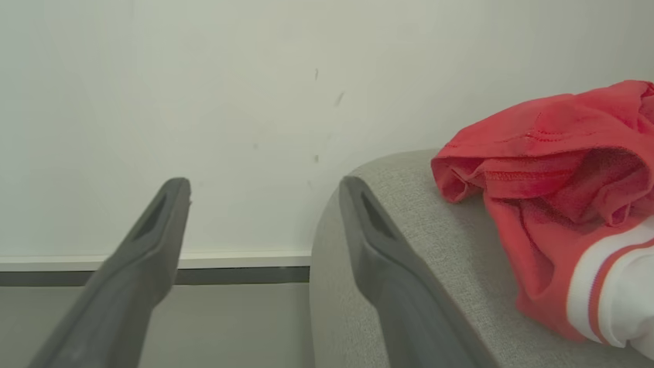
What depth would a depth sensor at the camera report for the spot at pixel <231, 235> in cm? 61.2 centimetres
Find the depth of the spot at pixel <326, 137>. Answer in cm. 54.0 centimetres
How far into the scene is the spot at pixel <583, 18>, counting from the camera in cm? 49.6 centimetres
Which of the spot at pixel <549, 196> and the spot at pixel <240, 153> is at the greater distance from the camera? the spot at pixel <240, 153>
